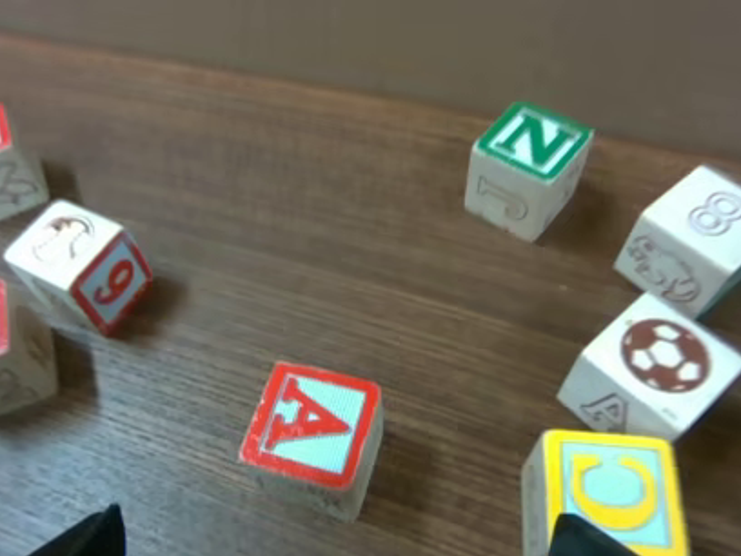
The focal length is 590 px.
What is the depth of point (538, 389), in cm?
18.0
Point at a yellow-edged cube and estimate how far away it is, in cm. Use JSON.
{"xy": [598, 475], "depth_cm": 13.5}
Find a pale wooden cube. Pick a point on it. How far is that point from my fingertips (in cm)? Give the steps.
Where the fingertips would meet: pixel (334, 542), depth ≈ 9.5 cm
Pale wooden cube: pixel (529, 155), depth ≈ 19.0 cm
Ahead = object depth − fingertip depth = 19.0 − 9.5 = 9.5 cm
Right of the fingertips ≈ 6.3 cm
Down from the fingertips ≈ -9.0 cm
Total distance = √(ahead² + right² + down²) = √(9.5² + 6.3² + (-9.0)²) = 14.5 cm
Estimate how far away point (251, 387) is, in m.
0.190
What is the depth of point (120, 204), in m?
0.238
